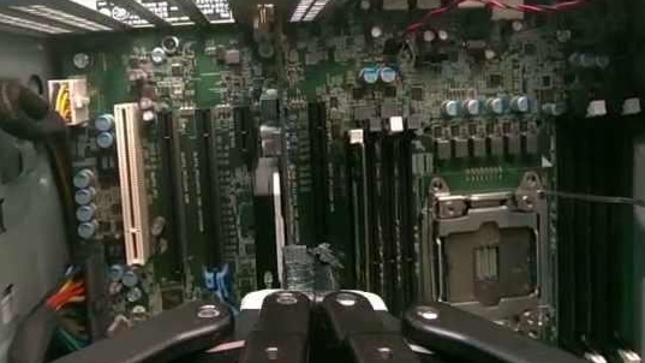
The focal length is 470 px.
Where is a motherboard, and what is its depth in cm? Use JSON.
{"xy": [357, 136], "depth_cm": 24.7}
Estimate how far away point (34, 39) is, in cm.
23.9
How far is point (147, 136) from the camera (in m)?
0.258
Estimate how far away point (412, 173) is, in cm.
26.5
